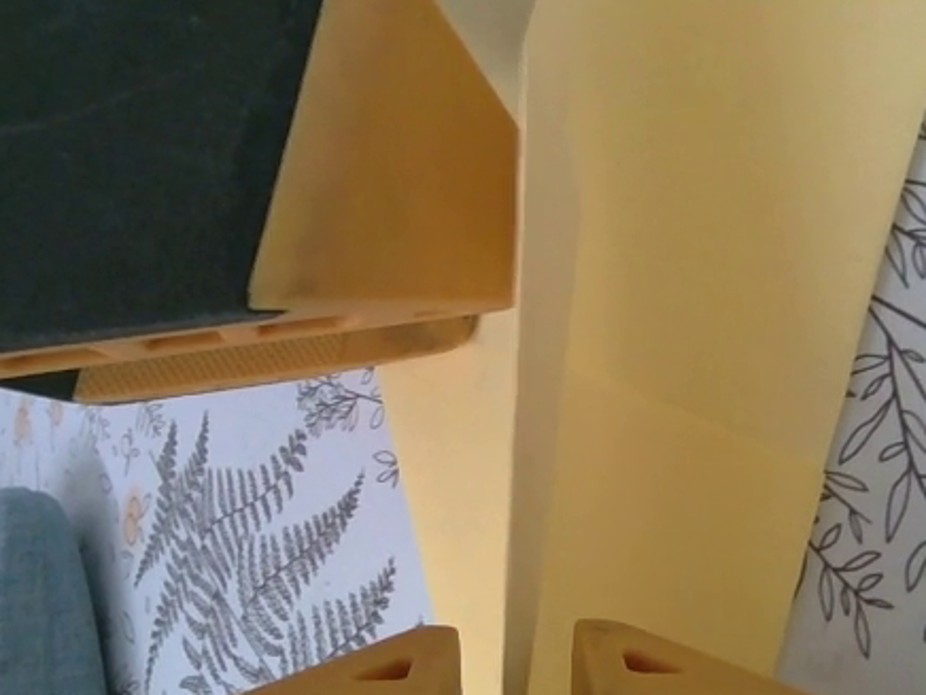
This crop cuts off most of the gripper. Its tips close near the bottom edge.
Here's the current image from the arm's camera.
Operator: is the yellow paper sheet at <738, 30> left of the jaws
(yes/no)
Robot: No
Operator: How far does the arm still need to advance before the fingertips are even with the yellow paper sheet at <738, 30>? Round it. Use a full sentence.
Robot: Along the gripper's pointing direction, the yellow paper sheet at <738, 30> lies ahead of the fingertips by 2 inches.
